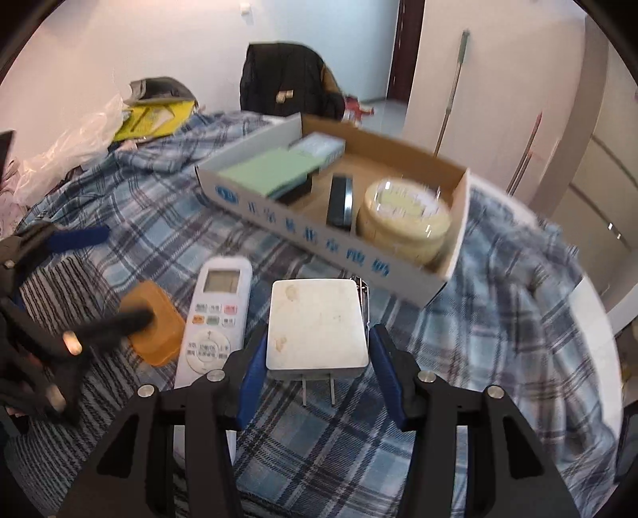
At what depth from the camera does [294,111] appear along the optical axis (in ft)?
3.889

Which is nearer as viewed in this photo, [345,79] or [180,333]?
[180,333]

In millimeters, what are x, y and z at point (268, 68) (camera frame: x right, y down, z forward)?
(-281, -1116, 1031)

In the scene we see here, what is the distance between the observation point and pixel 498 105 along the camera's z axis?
2.766 feet

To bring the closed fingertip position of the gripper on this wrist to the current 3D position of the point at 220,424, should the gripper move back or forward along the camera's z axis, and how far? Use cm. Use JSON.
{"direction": "back", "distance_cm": 7.2}

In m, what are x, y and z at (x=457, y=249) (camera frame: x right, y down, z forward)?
(0.099, -0.012, 0.154)

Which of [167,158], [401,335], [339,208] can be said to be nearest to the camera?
[401,335]

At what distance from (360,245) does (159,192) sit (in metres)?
0.264

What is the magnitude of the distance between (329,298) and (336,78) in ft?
10.359

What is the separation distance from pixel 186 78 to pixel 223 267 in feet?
6.000

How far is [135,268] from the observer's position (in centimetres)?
18.1

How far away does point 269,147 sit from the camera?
28.6 cm

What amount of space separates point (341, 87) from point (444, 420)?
334.3cm

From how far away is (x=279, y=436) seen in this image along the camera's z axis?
0.377 ft

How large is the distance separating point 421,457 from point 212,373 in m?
0.073

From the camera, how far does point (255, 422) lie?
119mm

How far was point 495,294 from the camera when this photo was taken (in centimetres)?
17.9

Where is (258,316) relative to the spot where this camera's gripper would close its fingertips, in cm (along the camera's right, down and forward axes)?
(-4.2, -0.1, 3.4)

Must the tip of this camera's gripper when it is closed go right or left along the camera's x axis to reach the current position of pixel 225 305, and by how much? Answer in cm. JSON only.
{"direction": "left", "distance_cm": 6.1}

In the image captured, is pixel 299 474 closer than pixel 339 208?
Yes

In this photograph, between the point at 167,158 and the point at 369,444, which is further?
the point at 167,158

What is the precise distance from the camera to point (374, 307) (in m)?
0.171

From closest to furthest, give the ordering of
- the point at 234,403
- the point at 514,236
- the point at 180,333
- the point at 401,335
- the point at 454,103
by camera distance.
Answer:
the point at 234,403 < the point at 180,333 < the point at 401,335 < the point at 514,236 < the point at 454,103

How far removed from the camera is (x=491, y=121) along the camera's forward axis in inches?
36.67

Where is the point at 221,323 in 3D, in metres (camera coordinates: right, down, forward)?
(-0.060, 0.036, 0.141)

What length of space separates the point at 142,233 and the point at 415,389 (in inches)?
10.19

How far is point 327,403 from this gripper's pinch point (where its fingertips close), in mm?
45
